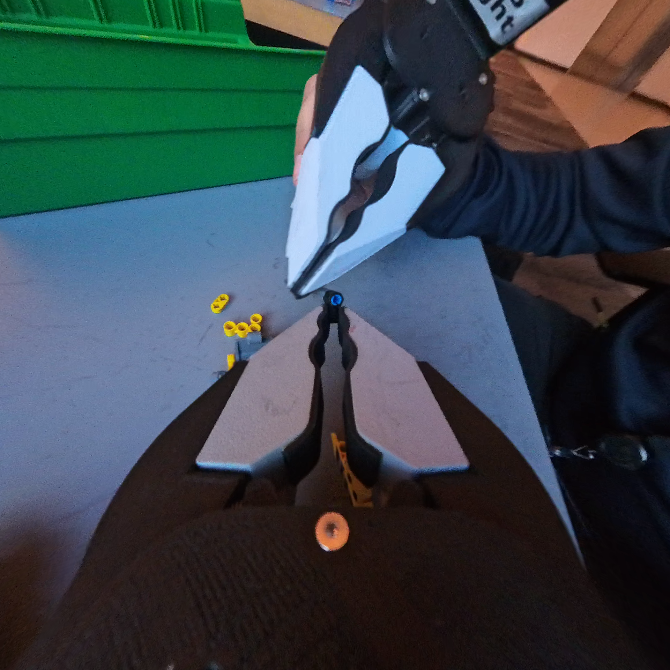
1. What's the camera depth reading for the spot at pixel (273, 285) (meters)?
0.219m
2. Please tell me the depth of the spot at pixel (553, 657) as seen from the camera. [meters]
0.038m
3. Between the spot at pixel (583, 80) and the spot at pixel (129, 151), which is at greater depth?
the spot at pixel (583, 80)
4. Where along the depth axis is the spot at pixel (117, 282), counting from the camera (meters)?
0.191m
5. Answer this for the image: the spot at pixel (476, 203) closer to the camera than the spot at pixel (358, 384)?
nope
